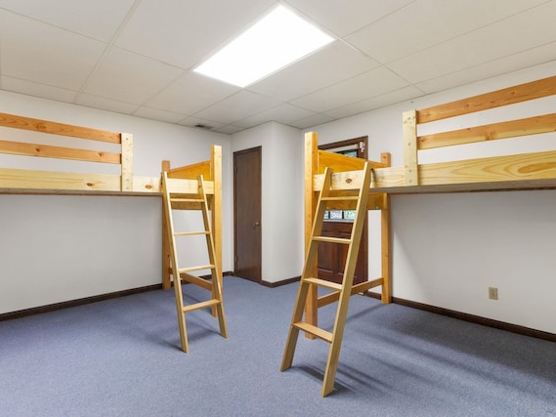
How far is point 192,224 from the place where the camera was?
473 centimetres

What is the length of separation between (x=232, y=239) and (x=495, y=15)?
4.40 m

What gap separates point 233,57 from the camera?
261 cm

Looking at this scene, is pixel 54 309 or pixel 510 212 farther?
pixel 54 309

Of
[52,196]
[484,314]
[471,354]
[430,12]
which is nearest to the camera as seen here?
[430,12]

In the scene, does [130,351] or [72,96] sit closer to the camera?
[130,351]

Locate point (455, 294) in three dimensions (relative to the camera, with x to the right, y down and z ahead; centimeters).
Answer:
(196, 94, 322)

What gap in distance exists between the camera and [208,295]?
4112 millimetres

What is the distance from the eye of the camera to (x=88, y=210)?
12.6 ft

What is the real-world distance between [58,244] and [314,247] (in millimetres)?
3202

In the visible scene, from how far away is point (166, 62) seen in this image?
2650mm

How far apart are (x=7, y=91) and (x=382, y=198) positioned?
4.41 m

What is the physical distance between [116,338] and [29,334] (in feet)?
2.99

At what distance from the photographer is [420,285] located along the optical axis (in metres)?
3.50

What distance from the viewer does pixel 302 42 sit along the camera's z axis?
7.81ft

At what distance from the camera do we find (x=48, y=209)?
357 cm

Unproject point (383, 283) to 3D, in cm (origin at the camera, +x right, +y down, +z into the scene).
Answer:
(133, 95, 370)

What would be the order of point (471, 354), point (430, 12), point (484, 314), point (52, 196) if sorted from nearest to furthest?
1. point (430, 12)
2. point (471, 354)
3. point (484, 314)
4. point (52, 196)

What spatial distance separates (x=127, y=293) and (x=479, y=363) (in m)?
4.09

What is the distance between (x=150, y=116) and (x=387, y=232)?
3577mm

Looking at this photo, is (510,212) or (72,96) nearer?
(510,212)

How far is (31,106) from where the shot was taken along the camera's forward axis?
135 inches

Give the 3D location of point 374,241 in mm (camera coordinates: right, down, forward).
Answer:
(1282, 439, 3900)
